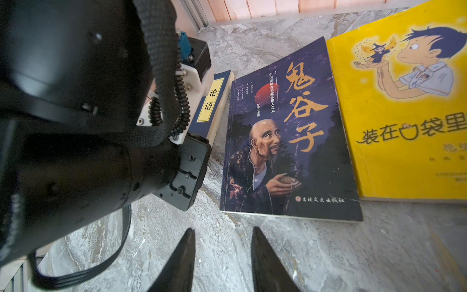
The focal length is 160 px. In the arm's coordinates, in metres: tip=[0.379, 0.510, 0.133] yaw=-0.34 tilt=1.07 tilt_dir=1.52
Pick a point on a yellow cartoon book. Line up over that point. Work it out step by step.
Yellow cartoon book: at (399, 60)
Going straight down, the gripper lands at: (268, 242)
Offset right in the image ≈ 0.170 m
Offset up in the image ≈ 0.165 m
Image right, in the arm's axes = (cos(yaw), sin(yaw)) = (cos(-0.34), sin(-0.34)) = (0.943, -0.333)
Image up, in the arm's axes = (-sin(yaw), cos(yaw)) = (0.333, 0.943)
Move = offset right × image right + offset up × image up = 0.170 × (0.943, -0.333) + 0.165 × (0.333, 0.943) = (0.215, 0.099) m
New position = tip + move = (0.379, 0.510) + (0.215, 0.099) = (0.594, 0.609) m
Length of the move = √(0.215² + 0.099²) = 0.237 m
Already lined up (within 0.02 m)? 0.237 ≥ 0.02, so no
